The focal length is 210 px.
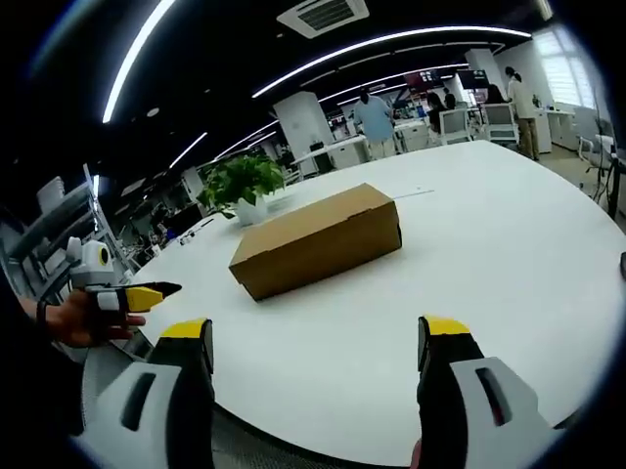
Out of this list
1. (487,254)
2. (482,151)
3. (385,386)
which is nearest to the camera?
(385,386)

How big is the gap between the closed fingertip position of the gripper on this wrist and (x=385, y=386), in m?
0.12

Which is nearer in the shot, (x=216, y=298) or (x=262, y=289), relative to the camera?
(x=262, y=289)

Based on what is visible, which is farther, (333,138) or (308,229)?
(333,138)

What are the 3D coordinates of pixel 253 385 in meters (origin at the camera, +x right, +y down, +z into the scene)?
(-0.078, 0.201, 0.204)

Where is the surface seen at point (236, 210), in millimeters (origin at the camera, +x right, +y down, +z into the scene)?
(-333, -87, 837)

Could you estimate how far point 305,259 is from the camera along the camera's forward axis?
1.102 feet

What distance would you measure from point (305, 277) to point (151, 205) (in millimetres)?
6848

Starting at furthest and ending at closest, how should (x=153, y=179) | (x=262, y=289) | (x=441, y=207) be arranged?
(x=153, y=179)
(x=441, y=207)
(x=262, y=289)

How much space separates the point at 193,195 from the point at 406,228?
6.60m

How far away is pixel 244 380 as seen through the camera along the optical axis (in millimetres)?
214

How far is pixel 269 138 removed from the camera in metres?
5.71

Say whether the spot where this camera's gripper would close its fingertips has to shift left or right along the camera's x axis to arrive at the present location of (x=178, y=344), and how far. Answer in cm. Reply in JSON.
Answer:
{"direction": "left", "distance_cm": 7.5}

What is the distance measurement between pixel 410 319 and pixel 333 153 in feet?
10.86

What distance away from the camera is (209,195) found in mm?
761

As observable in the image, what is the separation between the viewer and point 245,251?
1.184 ft

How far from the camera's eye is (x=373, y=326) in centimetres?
23.1

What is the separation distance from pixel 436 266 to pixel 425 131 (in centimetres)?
294.6

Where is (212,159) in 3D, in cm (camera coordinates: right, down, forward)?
(-314.6, -221.2, 559.9)

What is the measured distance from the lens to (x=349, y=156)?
3.14 meters

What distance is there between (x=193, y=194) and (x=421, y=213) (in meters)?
6.61

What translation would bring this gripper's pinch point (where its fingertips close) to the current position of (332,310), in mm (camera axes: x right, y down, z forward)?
(15, 61, 158)

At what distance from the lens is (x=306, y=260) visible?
33.7cm

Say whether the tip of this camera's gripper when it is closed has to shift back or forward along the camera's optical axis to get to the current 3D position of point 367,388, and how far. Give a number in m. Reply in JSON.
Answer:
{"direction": "forward", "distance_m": 0.034}

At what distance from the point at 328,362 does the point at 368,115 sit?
283.8 centimetres

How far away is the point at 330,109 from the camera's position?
5.55 meters

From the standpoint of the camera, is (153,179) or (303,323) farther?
(153,179)
